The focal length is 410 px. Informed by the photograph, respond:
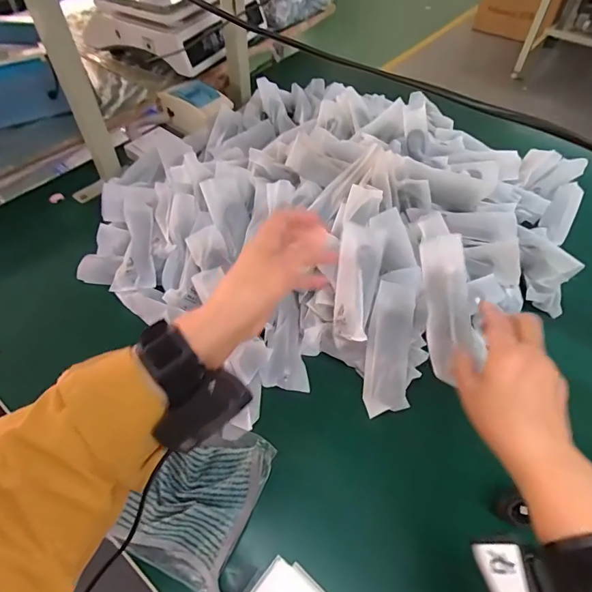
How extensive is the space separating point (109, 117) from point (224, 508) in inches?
26.13

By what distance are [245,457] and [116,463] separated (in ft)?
0.533

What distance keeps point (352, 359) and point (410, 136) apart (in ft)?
1.225

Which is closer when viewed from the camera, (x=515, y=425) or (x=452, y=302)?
(x=515, y=425)

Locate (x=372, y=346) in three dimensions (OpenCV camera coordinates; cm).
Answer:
(8.9, 6.0, 48.6)

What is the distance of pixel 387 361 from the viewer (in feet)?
1.556

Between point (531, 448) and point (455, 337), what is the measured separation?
135mm

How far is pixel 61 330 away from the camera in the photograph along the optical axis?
94.4 cm

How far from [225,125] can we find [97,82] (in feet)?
0.913

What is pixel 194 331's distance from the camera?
303 mm

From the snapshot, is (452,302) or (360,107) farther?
(360,107)

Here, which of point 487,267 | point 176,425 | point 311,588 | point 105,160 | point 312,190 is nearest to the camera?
point 176,425

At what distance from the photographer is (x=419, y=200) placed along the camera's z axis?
1.895 ft

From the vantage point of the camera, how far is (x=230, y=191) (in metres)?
0.575

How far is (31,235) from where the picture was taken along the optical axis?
70.5 centimetres

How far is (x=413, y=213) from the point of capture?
0.572 meters

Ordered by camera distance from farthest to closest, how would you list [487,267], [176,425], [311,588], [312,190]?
[312,190] → [487,267] → [311,588] → [176,425]

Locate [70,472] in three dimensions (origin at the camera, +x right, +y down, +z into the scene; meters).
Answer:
(-0.148, 0.116, 0.272)

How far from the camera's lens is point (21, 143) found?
0.688 meters

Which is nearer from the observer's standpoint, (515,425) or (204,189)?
(515,425)

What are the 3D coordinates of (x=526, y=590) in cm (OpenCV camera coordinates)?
(14.8, 18.8, 26.5)

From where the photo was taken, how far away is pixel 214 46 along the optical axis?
2.679 feet

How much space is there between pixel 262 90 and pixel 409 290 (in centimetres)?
49.0
